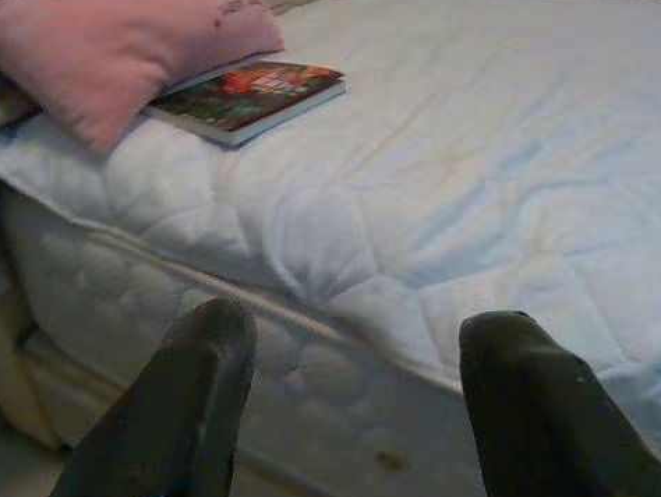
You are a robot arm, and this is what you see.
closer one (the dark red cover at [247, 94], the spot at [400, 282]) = the spot at [400, 282]
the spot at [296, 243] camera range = 18.9 inches
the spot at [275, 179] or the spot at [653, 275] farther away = the spot at [275, 179]
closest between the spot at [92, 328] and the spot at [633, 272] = the spot at [633, 272]
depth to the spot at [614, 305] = 15.5 inches
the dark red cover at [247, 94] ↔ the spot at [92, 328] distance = 12.8 inches
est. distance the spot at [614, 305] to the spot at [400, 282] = 5.8 inches
